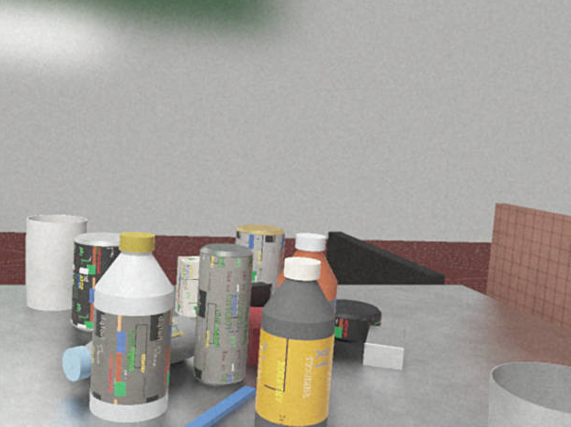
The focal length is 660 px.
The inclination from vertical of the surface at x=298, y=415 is 0°.
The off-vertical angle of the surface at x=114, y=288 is 34°.
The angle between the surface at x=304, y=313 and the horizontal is 58°.
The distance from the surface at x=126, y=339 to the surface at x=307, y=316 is 15.1 cm.
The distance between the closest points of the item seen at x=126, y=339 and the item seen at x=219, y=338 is 4.9 cm.
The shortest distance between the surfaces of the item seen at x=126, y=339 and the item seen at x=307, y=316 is 8.0 cm.
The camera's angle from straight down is 83°.
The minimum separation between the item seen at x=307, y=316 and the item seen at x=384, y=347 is 15.6 cm.
